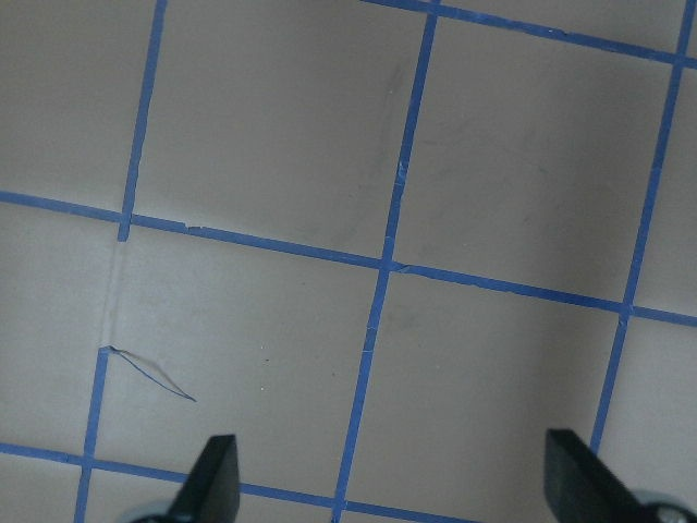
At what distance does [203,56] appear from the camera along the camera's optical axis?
45.5cm

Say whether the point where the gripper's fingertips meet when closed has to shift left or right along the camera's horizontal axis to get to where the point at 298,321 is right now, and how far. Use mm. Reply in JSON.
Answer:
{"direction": "left", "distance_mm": 60}

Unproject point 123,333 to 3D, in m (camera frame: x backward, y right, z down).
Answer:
(-0.477, -0.213, 0.067)

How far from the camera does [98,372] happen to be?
47.9 cm

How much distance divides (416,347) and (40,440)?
0.371m

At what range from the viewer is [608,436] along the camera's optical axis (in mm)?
500

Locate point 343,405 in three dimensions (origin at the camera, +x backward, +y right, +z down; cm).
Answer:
(-48.9, -0.6, 13.8)

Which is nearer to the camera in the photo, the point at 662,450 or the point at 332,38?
the point at 332,38

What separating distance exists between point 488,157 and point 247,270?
0.248 meters

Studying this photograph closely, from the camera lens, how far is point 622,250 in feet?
1.581

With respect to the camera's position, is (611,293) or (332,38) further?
(611,293)

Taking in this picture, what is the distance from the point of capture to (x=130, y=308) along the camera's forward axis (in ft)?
1.557

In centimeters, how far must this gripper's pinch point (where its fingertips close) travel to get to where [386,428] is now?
34.9

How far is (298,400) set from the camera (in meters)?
0.487

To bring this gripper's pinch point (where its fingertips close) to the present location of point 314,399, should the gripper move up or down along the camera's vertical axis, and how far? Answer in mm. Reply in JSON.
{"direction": "down", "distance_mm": 73}

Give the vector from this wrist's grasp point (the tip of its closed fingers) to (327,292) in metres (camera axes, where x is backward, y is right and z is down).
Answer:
(-0.318, -0.034, -0.030)

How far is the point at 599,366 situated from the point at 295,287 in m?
0.305

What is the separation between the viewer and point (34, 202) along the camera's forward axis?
1.521 ft

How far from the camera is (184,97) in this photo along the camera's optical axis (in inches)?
18.03

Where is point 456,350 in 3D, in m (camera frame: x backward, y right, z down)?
(-0.487, 0.103, 0.084)

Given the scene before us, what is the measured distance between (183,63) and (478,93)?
0.269 m

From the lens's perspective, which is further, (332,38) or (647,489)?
(647,489)

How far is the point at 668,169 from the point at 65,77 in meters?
0.562

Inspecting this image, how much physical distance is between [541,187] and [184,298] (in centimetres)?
35.1

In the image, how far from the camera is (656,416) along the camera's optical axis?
49.9 cm
